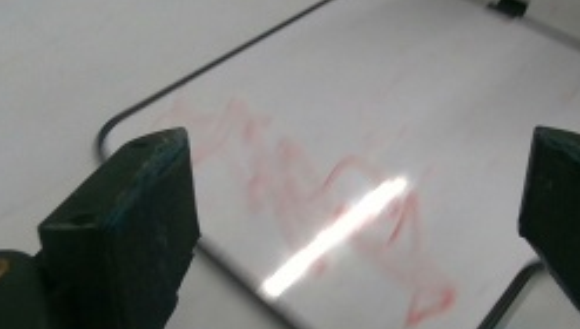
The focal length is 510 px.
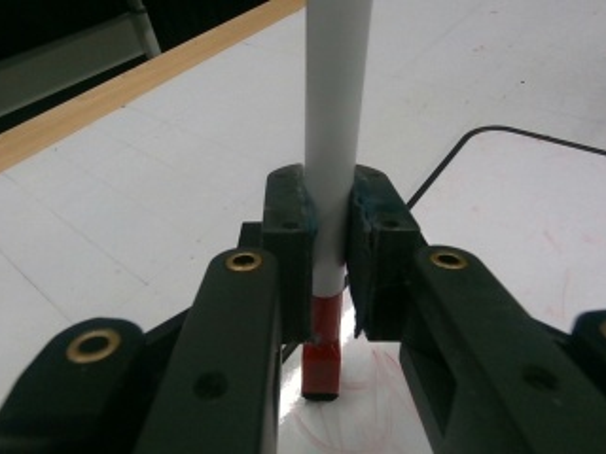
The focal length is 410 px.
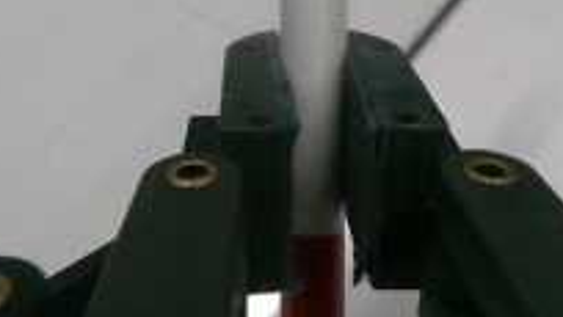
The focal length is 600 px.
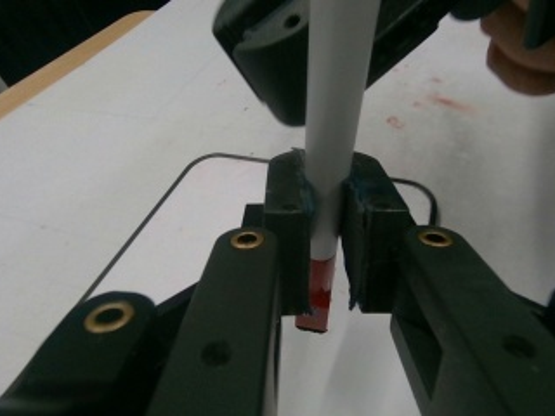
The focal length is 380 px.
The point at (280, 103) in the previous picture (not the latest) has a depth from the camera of 3 in.
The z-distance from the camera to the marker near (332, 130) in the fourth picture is 3 in.
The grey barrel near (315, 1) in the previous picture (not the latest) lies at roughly 4 in from the camera.
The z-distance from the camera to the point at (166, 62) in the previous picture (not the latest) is 7 in.
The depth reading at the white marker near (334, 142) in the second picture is 4 in.
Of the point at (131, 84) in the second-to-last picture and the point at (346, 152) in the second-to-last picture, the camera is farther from the point at (131, 84) in the second-to-last picture.
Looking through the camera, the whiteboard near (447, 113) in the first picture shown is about 8 in away.
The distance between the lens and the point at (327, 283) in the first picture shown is 6 in.
